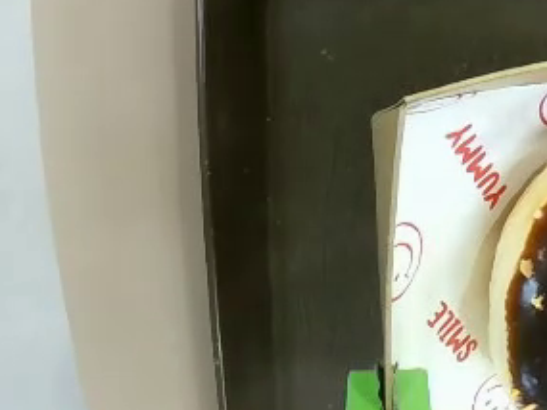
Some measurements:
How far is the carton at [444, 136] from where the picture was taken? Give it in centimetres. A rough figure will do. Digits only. 14
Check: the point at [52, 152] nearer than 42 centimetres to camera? yes
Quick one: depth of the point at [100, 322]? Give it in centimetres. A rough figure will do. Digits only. 28
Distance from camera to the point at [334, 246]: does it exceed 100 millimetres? yes
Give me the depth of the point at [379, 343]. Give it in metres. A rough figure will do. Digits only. 0.27
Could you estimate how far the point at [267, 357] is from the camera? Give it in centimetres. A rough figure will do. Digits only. 27
